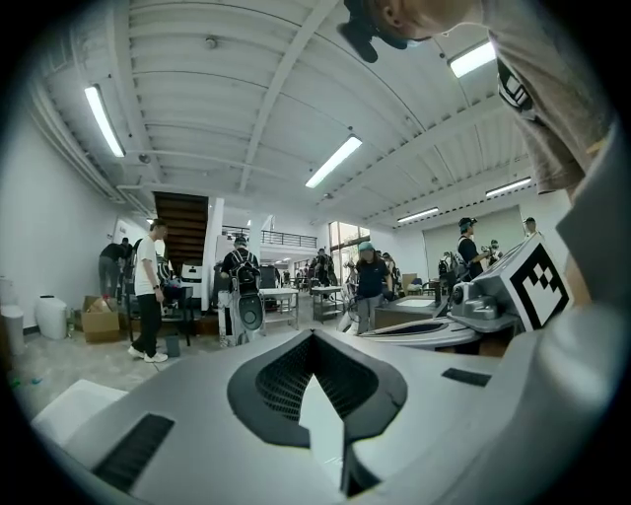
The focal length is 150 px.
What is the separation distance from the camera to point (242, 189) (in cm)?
259.0

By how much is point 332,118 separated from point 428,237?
5.088 meters

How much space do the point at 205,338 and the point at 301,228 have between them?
4325mm

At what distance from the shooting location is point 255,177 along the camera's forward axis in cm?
255.0

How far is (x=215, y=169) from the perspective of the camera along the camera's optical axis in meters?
2.152

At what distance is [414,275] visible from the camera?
4.965 meters

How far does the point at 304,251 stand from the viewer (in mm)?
5303

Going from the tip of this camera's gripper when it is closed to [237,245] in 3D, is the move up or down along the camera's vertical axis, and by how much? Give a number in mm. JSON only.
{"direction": "up", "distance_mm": 181}

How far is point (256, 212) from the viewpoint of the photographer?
2900mm

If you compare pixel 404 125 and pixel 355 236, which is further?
pixel 355 236

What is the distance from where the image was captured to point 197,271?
9.265 feet

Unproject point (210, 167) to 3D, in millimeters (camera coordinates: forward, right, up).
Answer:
(2079, -1852, 1528)

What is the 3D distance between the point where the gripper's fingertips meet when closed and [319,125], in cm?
224.6

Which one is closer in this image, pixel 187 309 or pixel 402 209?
pixel 187 309

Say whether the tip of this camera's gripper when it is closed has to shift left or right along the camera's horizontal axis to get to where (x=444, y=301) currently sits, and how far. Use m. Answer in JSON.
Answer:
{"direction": "right", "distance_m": 1.132}

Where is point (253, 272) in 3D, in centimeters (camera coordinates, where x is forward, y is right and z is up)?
(186.5, -81.6, -24.7)

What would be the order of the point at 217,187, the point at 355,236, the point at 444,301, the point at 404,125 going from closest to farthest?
1. the point at 444,301
2. the point at 404,125
3. the point at 217,187
4. the point at 355,236

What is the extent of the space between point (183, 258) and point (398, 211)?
20.760ft

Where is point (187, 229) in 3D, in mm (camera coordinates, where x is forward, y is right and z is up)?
(3086, -3262, 629)

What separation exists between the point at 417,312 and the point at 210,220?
3525mm

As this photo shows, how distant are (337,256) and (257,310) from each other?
4.028 metres

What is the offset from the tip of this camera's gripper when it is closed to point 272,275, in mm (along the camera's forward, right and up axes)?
(3149, -984, -437)

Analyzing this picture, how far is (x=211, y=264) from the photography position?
2.836m

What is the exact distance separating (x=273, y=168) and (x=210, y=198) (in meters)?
1.746

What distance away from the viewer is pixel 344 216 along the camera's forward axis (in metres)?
4.310

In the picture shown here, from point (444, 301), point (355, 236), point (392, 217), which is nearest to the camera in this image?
point (444, 301)

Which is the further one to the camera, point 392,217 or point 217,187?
point 392,217
